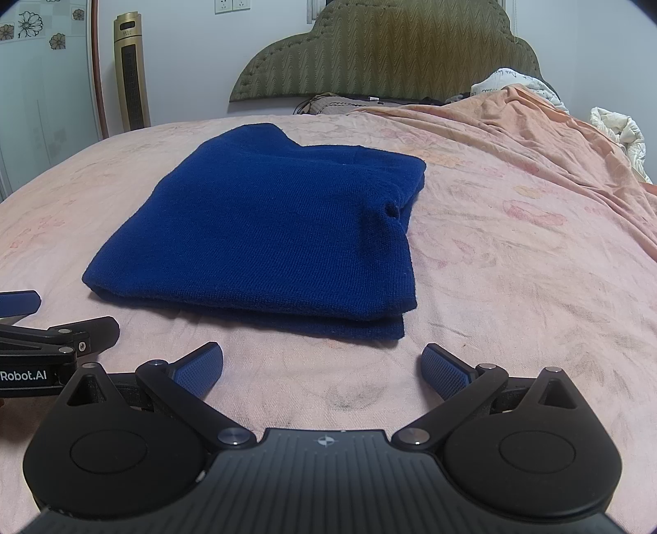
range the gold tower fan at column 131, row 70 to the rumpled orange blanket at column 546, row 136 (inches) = 58.3
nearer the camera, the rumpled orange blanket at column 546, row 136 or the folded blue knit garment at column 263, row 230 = folded blue knit garment
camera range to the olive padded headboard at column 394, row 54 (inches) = 47.1
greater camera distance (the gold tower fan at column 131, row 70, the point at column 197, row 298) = gold tower fan at column 131, row 70
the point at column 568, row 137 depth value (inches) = 18.4
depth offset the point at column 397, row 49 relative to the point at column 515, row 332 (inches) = 40.7
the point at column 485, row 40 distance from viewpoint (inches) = 44.9
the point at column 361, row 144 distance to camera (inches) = 16.9
